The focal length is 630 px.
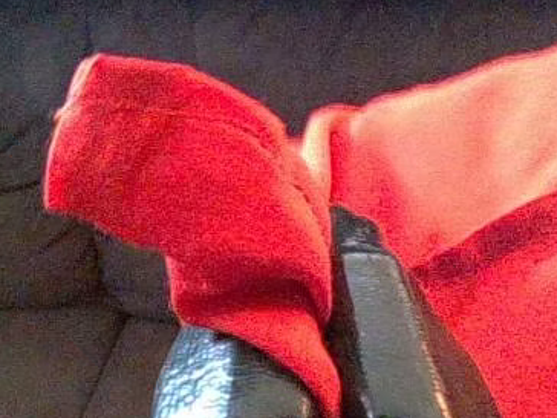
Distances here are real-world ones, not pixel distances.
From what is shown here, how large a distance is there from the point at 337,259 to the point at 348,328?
0.01m

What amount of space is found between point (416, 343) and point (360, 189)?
0.05 meters

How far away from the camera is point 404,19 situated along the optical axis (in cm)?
48.1

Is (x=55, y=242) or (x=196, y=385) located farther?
(x=55, y=242)

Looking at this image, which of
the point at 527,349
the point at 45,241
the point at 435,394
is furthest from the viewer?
the point at 45,241

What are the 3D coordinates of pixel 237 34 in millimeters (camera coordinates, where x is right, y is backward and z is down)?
(-33, -503, -142)

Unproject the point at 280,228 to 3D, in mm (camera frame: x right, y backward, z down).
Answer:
(0, -64, 2)

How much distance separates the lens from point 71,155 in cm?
6.1

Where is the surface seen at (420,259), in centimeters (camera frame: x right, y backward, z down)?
(2.4, -10.7, 0.8)

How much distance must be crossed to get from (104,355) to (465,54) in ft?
1.36

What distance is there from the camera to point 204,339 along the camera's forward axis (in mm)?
62

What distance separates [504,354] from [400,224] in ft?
0.09

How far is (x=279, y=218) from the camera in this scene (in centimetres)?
6.4

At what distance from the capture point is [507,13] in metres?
0.47

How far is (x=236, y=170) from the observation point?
63mm

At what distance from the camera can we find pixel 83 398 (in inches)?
21.83

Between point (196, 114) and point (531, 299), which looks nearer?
point (196, 114)

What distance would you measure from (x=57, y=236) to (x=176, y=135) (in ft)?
1.88

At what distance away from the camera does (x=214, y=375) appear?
5.9 centimetres

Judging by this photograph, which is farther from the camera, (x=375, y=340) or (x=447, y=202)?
(x=447, y=202)

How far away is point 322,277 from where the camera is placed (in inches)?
2.61

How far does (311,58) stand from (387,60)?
0.197 ft

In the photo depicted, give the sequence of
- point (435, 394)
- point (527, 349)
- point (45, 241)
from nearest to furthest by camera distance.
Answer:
point (435, 394) → point (527, 349) → point (45, 241)
